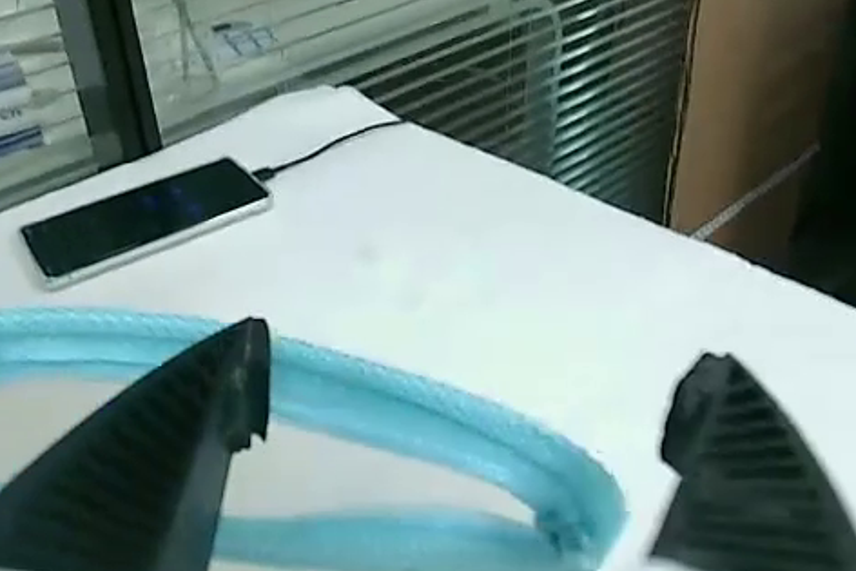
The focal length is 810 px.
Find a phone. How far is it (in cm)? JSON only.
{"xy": [147, 218], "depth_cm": 57.1}
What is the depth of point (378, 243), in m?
0.532
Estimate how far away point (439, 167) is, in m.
0.606
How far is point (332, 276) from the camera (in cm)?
50.6
